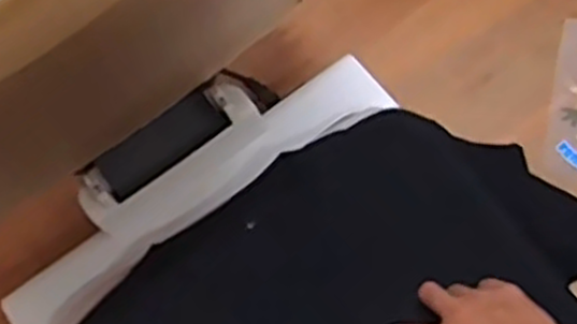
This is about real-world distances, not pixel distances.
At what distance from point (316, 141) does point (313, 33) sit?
0.742ft

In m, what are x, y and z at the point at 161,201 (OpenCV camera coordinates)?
(-0.116, 0.037, 0.804)

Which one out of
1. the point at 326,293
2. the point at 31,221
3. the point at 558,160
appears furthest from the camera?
the point at 31,221

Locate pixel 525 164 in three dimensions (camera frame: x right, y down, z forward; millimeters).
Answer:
(254, 3, 864)

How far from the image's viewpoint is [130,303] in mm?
754

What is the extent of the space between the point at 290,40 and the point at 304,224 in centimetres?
30.3

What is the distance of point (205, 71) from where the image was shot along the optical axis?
0.790 metres

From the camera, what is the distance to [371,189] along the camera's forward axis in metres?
0.778

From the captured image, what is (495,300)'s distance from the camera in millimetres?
624

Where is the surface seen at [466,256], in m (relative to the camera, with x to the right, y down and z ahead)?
(0.164, 0.088, 0.750)

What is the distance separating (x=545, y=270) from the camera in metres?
0.751

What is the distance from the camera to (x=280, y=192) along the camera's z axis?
78.6cm

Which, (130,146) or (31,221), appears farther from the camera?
(31,221)

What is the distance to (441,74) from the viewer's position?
944 mm

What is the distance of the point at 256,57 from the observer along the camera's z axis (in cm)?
100.3

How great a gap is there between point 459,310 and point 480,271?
12.5 centimetres

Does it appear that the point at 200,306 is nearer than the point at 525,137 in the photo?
Yes

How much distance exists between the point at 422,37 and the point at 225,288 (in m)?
0.391

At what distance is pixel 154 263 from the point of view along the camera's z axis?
30.33 inches

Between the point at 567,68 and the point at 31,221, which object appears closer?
the point at 567,68

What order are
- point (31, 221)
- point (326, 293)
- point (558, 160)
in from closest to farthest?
1. point (326, 293)
2. point (558, 160)
3. point (31, 221)

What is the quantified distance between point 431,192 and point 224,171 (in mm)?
204

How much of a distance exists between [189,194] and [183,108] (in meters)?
0.103
